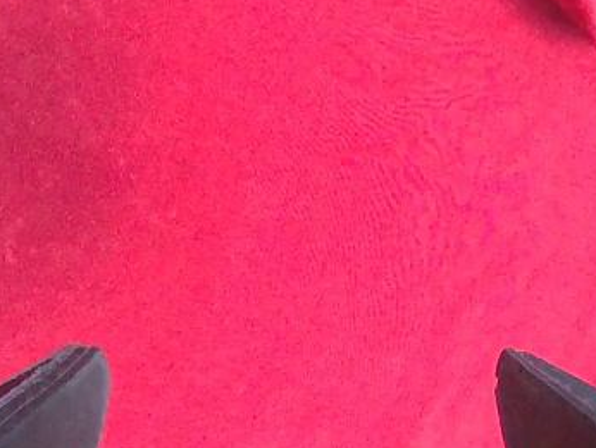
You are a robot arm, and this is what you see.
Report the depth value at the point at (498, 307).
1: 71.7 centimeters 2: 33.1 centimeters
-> 2
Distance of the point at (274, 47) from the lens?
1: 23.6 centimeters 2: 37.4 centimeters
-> 1
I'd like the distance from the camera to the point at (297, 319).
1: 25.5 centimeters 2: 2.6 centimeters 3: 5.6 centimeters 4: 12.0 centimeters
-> 1
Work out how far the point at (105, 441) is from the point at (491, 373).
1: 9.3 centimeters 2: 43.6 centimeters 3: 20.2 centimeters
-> 3
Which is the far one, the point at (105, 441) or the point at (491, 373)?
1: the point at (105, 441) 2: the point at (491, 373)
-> 2
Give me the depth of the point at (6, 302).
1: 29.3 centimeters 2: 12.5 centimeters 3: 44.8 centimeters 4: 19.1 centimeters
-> 4
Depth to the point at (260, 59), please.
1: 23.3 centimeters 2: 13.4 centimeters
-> 1
